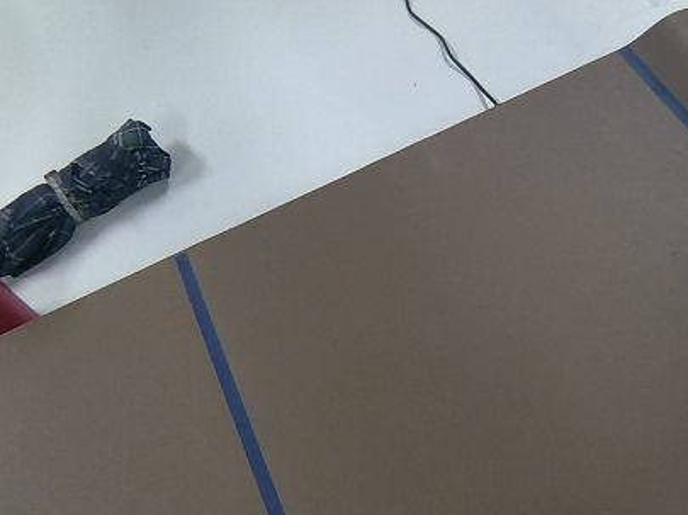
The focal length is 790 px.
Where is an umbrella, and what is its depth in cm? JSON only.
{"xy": [29, 228], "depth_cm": 74.6}
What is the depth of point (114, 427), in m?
0.550
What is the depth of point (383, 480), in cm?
50.9
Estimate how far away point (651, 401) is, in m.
0.512
